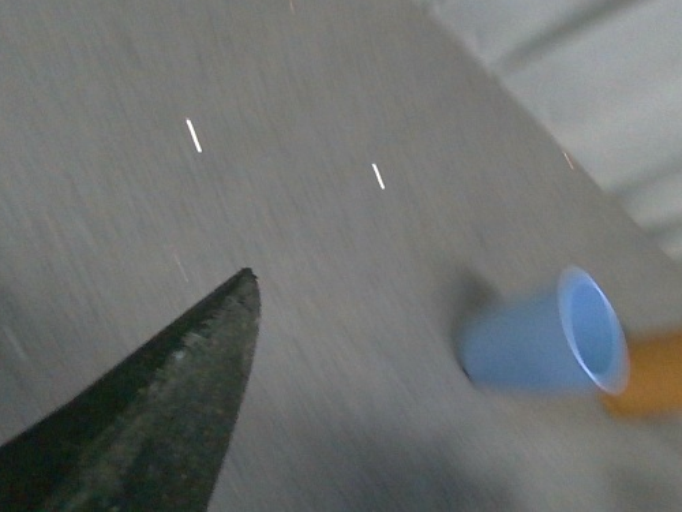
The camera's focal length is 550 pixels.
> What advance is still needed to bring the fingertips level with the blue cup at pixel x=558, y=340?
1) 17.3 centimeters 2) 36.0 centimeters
1)
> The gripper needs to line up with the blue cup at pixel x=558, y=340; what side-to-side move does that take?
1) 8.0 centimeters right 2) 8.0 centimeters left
1)
